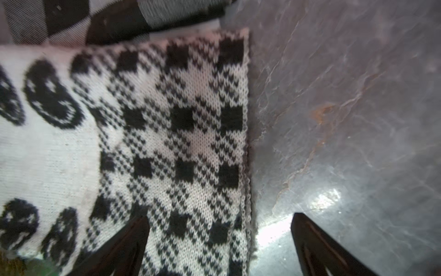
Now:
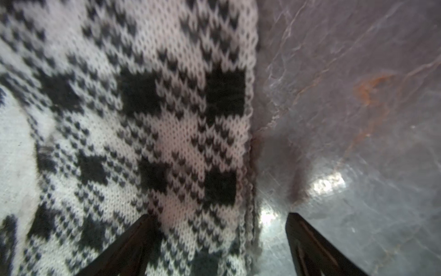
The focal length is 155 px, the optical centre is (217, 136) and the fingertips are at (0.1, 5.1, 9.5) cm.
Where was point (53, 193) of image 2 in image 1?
[109, 187]
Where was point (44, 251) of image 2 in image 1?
[102, 228]
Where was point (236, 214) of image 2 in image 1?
[239, 195]
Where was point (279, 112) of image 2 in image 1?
[265, 128]
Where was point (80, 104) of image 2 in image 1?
[144, 124]
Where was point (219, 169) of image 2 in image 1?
[227, 164]
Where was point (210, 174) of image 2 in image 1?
[222, 167]
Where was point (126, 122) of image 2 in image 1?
[171, 135]
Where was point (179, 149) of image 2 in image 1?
[203, 151]
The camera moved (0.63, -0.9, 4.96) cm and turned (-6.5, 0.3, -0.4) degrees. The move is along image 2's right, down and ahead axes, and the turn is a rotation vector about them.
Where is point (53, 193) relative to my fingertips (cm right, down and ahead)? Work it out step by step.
Match in image 1: (109, 187)
Lens distortion: small
Corrected for the turn = (109, 187) rotated by (6.5, -0.3, 0.4) degrees = (111, 168)
Parallax in x = 111 - 53 = 58 px
Pixels from centre = 111 - 217 = -106 px
Depth = (focal length * move right - pixels from centre * move ahead) / parallax = (155 * 0.63 - (-106) * 4.96) / 58 = (97.65 - (-525.76)) / 58 = 623.41 / 58 = 10.7 cm
Right of the camera ~ -11.5 cm
Down from the camera ~ 3.7 cm
Offset = (right, down, depth) - fingertips = (-11.5, 3.7, 10.7) - (0.1, 5.1, 9.5) = (-11.6, -1.4, 1.2) cm
Between the fingers? no
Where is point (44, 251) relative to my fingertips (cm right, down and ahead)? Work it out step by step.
Match in image 1: (102, 228)
Lens distortion: small
Corrected for the turn = (102, 228) rotated by (6.5, -0.3, 0.4) degrees = (107, 205)
Parallax in x = 107 - 44 = 63 px
Pixels from centre = 107 - 217 = -110 px
Depth = (focal length * move right - pixels from centre * move ahead) / parallax = (155 * 0.63 - (-110) * 4.96) / 63 = (97.65 - (-545.6)) / 63 = 643.25 / 63 = 10.2 cm
Right of the camera ~ -11.5 cm
Down from the camera ~ 7.0 cm
Offset = (right, down, depth) - fingertips = (-11.5, 7.0, 10.2) - (0.1, 5.1, 9.5) = (-11.6, 1.9, 0.7) cm
Between the fingers? no
